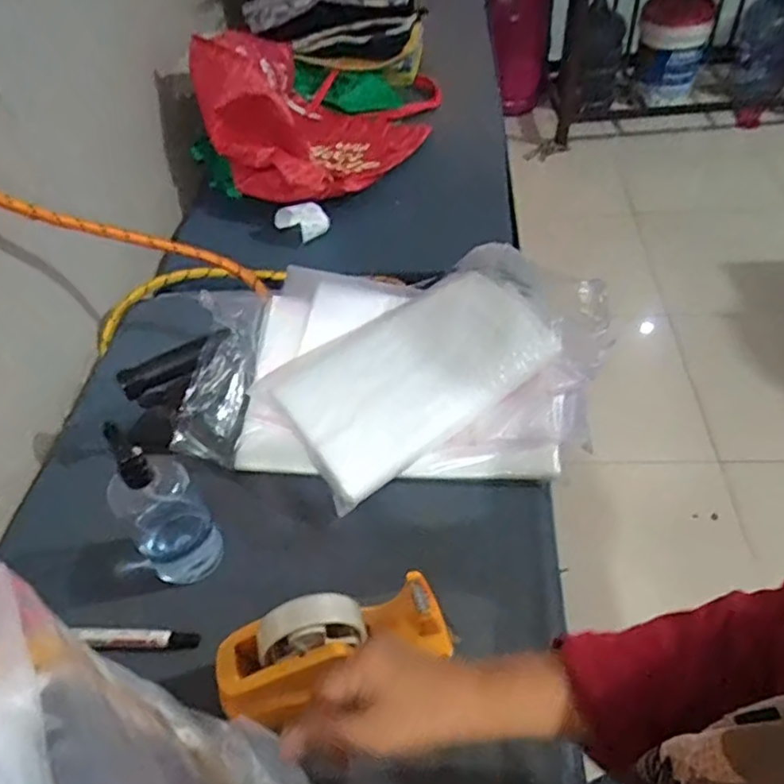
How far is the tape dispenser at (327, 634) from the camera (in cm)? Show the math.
Edge pixels: (218, 695), (437, 599)
Physical size ~ 20.2 cm
Apparent size = sqrt((437 - 218)**2 + (695 - 599)**2) = 239 px
Focal length ~ 630 px
Depth = focal length * physical size / apparent size = 630 * 20.2 / 239 = 53.2 cm
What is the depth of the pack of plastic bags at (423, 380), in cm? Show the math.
Edge pixels: (247, 412), (611, 342)
Physical size ~ 43.5 cm
Apparent size = sqrt((611 - 247)**2 + (412 - 342)**2) = 371 px
Depth = focal length * physical size / apparent size = 630 * 43.5 / 371 = 73.9 cm
